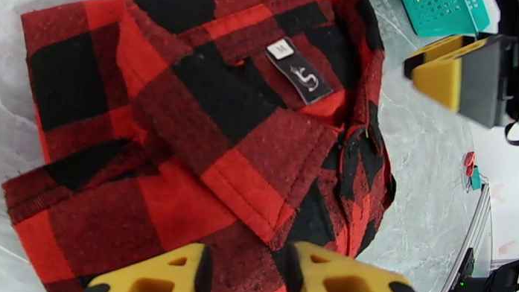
the cloth located at (179, 141) left-right offset from the gripper axis: Left: 1 inch.
gripper lateral delta to the teal basket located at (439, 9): Right: 10 inches.
